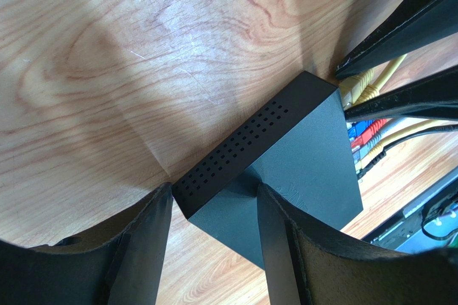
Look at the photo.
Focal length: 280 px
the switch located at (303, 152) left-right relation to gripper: Right
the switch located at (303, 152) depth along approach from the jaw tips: 0.02m
